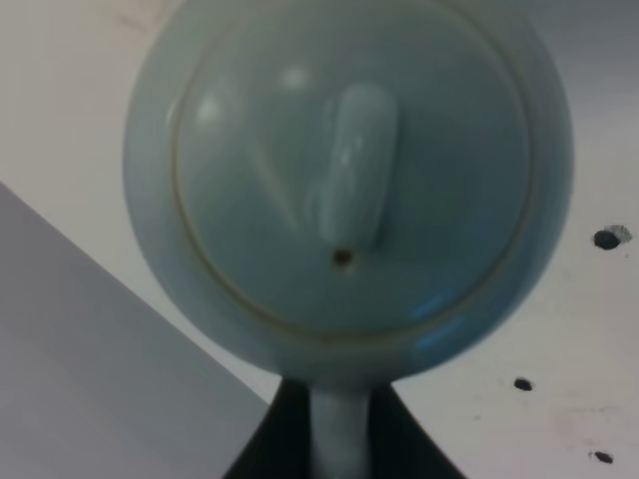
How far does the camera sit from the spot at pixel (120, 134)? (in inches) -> 10.7 inches
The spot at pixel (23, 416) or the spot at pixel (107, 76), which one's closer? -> The spot at pixel (107, 76)
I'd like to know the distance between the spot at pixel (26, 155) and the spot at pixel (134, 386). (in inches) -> 8.0 inches
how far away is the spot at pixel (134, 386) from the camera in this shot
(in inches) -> 18.0 inches
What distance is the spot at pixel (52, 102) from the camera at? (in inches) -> 10.9 inches
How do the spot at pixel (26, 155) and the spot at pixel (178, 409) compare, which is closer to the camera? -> The spot at pixel (26, 155)
